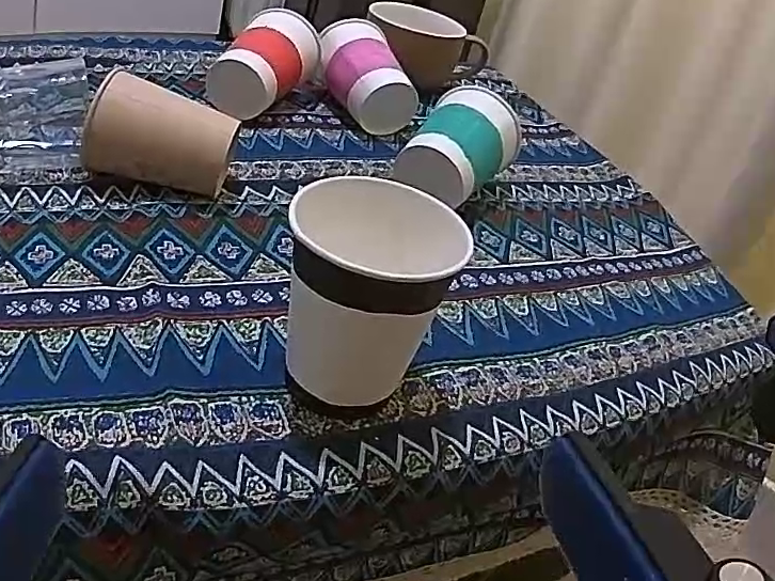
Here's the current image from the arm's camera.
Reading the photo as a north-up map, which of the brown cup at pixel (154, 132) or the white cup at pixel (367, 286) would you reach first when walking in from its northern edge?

the brown cup

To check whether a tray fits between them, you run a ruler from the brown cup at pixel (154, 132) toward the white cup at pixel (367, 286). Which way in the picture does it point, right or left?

right

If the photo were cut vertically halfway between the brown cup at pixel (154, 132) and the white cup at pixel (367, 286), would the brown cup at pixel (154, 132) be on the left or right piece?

left

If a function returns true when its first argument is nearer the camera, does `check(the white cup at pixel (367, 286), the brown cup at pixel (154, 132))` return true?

yes

